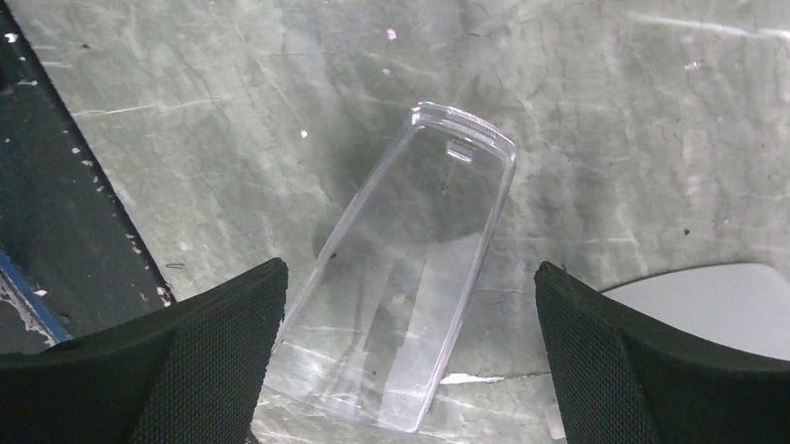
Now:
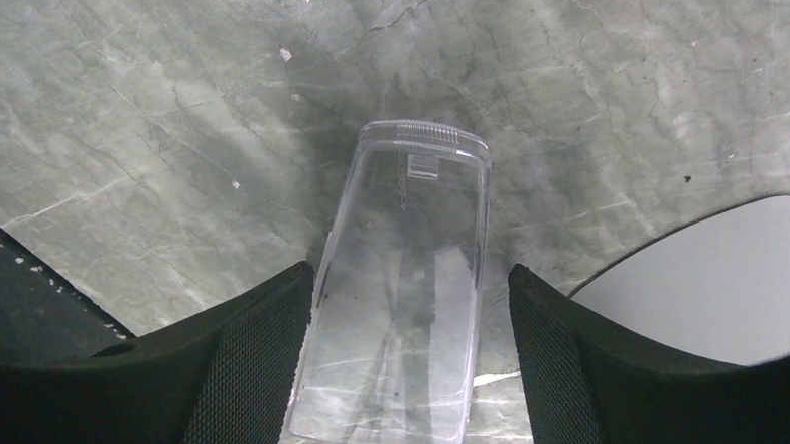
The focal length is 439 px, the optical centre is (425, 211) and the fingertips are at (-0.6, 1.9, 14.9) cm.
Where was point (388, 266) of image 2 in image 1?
[411, 243]
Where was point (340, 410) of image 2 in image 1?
[315, 377]
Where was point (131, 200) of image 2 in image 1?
[203, 123]
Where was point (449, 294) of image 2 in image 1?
[455, 283]
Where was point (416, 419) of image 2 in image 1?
[383, 404]
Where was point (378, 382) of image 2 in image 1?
[361, 356]
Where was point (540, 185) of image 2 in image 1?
[565, 205]
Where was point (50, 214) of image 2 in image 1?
[124, 116]
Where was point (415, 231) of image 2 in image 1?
[447, 218]
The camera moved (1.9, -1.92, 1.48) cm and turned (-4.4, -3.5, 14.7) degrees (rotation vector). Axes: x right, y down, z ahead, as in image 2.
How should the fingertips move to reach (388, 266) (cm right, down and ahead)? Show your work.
In image 1: (411, 243)
Lens distortion: small
With the camera's turn undone = (411, 243) rotated by (4.4, 3.5, -14.7) degrees = (442, 209)
Disparity in y = 209 − 266 = -57 px
Pixels from centre = 209 − 211 = -2 px
Depth = (focal length × move down − pixels from centre × move ahead) / disparity = (439 × (-1.92) − (-2) × 1.48) / (-57) = (-842.88 − (-2.96)) / (-57) = -839.92 / (-57) = 14.7 cm
Right of the camera = (x − centre x) × depth / focal length = (388 − 425) × 14.7 / 439 = -1.2 cm
Down from the camera = (y − centre y) × depth / focal length = (266 − 211) × 14.7 / 439 = 1.8 cm
From the fingertips = (right, down, depth) − fingertips = (-1.2, 1.8, 14.7) − (-0.6, 1.9, 14.9) = (-0.6, -0.1, -0.2) cm
Between the fingers? yes
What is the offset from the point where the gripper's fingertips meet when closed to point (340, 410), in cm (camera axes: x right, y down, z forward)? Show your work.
In image 1: (315, 377)
Lens distortion: small
With the camera's turn undone = (315, 377) rotated by (4.4, 3.5, -14.7) degrees = (385, 356)
Disparity in y = 356 − 410 = -54 px
Pixels from centre = 356 − 211 = 145 px
Depth = (focal length × move down − pixels from centre × move ahead) / disparity = (439 × (-1.92) − 145 × 1.48) / (-54) = (-842.88 − 214.6) / (-54) = -1057.48 / (-54) = 19.6 cm
Right of the camera = (x − centre x) × depth / focal length = (340 − 425) × 19.6 / 439 = -3.8 cm
Down from the camera = (y − centre y) × depth / focal length = (410 − 211) × 19.6 / 439 = 8.9 cm
From the fingertips = (right, down, depth) − fingertips = (-3.8, 8.9, 19.6) − (-0.6, 1.9, 14.9) = (-3.2, 7.0, 4.7) cm
Between the fingers? no
